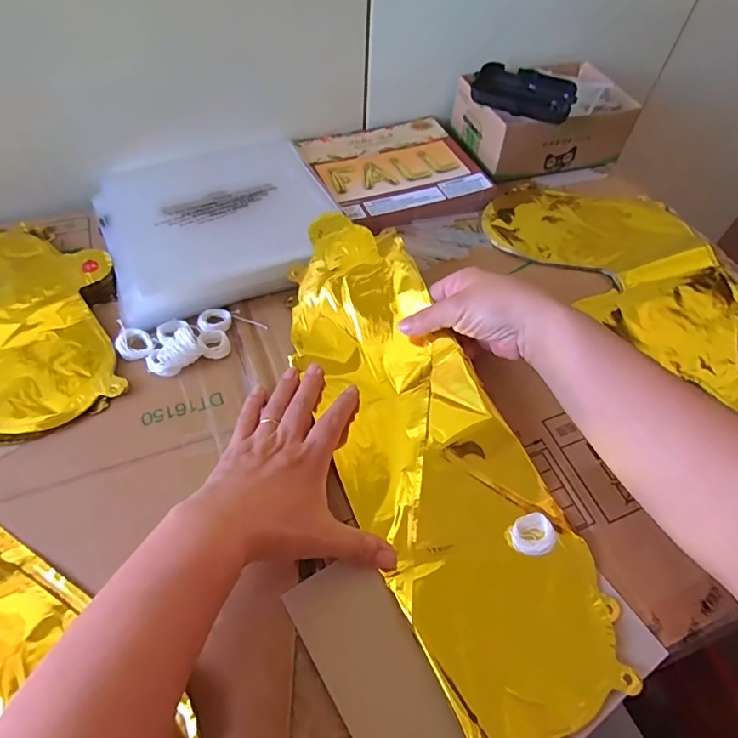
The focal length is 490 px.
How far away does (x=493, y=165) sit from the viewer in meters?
0.577

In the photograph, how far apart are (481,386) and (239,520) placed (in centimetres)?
21.0

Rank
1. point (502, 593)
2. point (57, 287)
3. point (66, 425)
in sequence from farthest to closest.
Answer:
point (57, 287)
point (66, 425)
point (502, 593)

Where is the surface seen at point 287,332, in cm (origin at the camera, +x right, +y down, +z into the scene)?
(-7.4, -3.4, 44.4)

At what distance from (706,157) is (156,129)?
1319 millimetres

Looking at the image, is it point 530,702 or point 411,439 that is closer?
point 530,702

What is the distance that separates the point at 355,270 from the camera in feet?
1.447

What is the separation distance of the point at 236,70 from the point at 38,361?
0.490 metres

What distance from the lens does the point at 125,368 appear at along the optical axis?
1.352 feet

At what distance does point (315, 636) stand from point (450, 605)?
90mm

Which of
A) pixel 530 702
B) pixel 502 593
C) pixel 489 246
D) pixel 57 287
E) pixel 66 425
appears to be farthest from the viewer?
pixel 489 246

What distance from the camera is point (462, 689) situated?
11.82 inches

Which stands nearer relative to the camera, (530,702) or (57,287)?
(530,702)

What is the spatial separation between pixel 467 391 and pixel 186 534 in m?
0.232

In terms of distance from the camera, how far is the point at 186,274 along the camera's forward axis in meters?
0.459

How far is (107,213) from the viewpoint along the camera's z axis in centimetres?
49.8

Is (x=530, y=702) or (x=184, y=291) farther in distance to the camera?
(x=184, y=291)

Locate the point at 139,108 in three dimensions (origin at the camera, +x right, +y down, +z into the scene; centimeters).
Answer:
(-31.2, -35.4, 66.2)

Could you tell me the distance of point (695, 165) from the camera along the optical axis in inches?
50.67

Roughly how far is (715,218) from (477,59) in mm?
1082

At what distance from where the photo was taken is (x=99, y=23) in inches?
23.88

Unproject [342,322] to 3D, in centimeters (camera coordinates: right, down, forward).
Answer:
(-2.4, -4.1, 43.4)

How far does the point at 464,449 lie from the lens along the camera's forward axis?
0.377 meters
